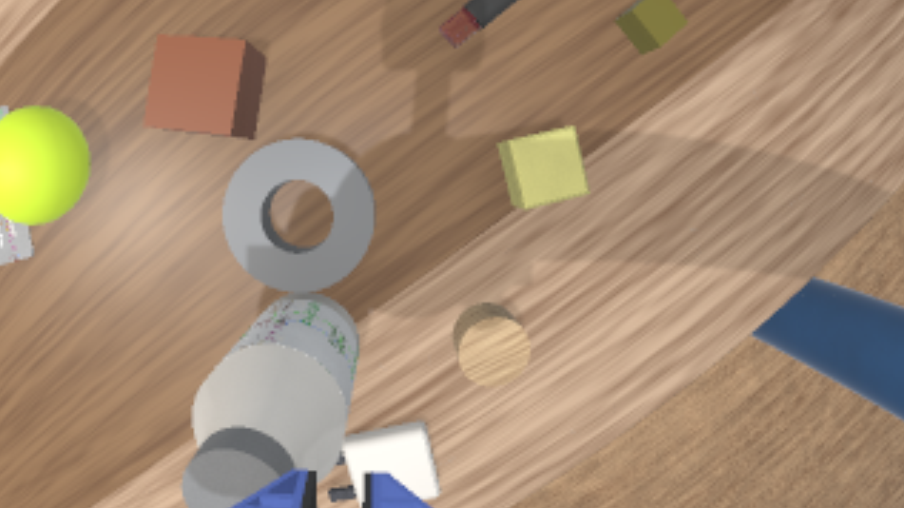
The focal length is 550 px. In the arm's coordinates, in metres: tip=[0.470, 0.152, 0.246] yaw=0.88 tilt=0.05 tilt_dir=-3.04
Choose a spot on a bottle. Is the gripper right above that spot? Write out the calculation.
Bottle: pixel (272, 403)
Where the gripper would land: (368, 323)
Gap right in the picture ≈ -0.024 m
Gap up in the picture ≈ 0.006 m, after correcting for the viewing angle (in raw pixels, the point is below the landing spot)
Picture right, in the arm's axes = (cos(yaw), sin(yaw)) = (cos(0.88), sin(0.88)) = (0.637, 0.771)
Picture up, in the arm's axes = (-sin(yaw), cos(yaw)) = (-0.771, 0.637)
Move = gap right × picture right + gap up × picture up = -0.024 × (0.637, 0.771) + 0.006 × (-0.771, 0.637) = (-0.020, -0.015) m
New position = tip + move = (0.470, 0.152) + (-0.020, -0.015) = (0.450, 0.137) m
Distance to move = √((-0.020)² + (-0.015)²) = 0.025 m
Lined up (within 0.02 m)? 0.025 ≥ 0.02, so no
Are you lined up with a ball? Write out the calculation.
Ball: pixel (32, 164)
Where the gripper would land: (368, 323)
Gap right in the picture ≈ -0.142 m
Gap up in the picture ≈ 0.078 m
Picture right, in the arm's axes = (cos(yaw), sin(yaw)) = (cos(0.88), sin(0.88)) = (0.637, 0.771)
Picture up, in the arm's axes = (-sin(yaw), cos(yaw)) = (-0.771, 0.637)
Move = gap right × picture right + gap up × picture up = -0.142 × (0.637, 0.771) + 0.078 × (-0.771, 0.637) = (-0.151, -0.060) m
New position = tip + move = (0.470, 0.152) + (-0.151, -0.060) = (0.319, 0.092) m
Distance to move = √((-0.151)² + (-0.060)²) = 0.162 m
Lined up (within 0.02 m)? 0.162 ≥ 0.02, so no
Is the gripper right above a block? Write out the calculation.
Block: pixel (543, 166)
Where the gripper would land: (368, 323)
Gap right in the picture ≈ 0.072 m
Gap up in the picture ≈ 0.078 m
Picture right, in the arm's axes = (cos(yaw), sin(yaw)) = (cos(0.88), sin(0.88)) = (0.637, 0.771)
Picture up, in the arm's axes = (-sin(yaw), cos(yaw)) = (-0.771, 0.637)
Move = gap right × picture right + gap up × picture up = 0.072 × (0.637, 0.771) + 0.078 × (-0.771, 0.637) = (-0.014, 0.105) m
New position = tip + move = (0.470, 0.152) + (-0.014, 0.105) = (0.456, 0.257) m
Distance to move = √((-0.014)² + 0.105²) = 0.106 m
Lined up (within 0.02 m)? 0.106 ≥ 0.02, so no
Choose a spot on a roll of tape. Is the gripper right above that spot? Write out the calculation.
Roll of tape: pixel (255, 215)
Where the gripper would land: (368, 323)
Gap right in the picture ≈ -0.049 m
Gap up in the picture ≈ 0.053 m
Picture right, in the arm's axes = (cos(yaw), sin(yaw)) = (cos(0.88), sin(0.88)) = (0.637, 0.771)
Picture up, in the arm's axes = (-sin(yaw), cos(yaw)) = (-0.771, 0.637)
Move = gap right × picture right + gap up × picture up = -0.049 × (0.637, 0.771) + 0.053 × (-0.771, 0.637) = (-0.072, -0.004) m
New position = tip + move = (0.470, 0.152) + (-0.072, -0.004) = (0.398, 0.148) m
Distance to move = √((-0.072)² + (-0.004)²) = 0.072 m
Lined up (within 0.02 m)? 0.072 ≥ 0.02, so no
